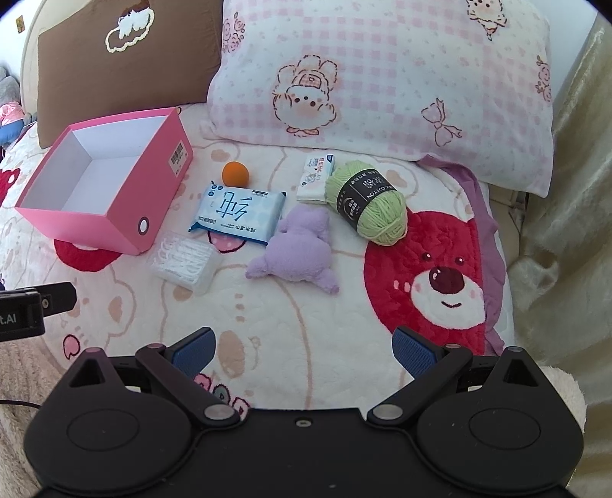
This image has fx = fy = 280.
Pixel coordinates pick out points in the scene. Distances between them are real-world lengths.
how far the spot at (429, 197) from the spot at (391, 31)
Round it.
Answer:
approximately 0.27 meters
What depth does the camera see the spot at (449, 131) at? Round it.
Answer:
approximately 0.37 meters
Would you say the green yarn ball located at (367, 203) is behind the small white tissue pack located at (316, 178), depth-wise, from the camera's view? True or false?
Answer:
false
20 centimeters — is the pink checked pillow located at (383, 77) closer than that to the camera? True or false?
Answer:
false
